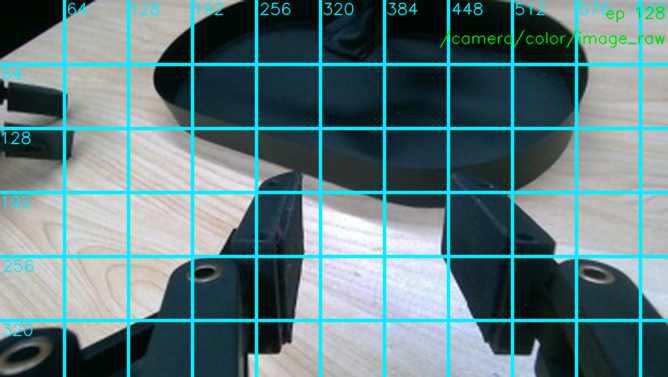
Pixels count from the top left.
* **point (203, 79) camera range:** 339 mm
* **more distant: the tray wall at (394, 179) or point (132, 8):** point (132, 8)
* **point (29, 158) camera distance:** 290 mm
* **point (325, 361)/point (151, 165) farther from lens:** point (151, 165)
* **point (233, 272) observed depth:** 69 mm
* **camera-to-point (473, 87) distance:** 253 mm
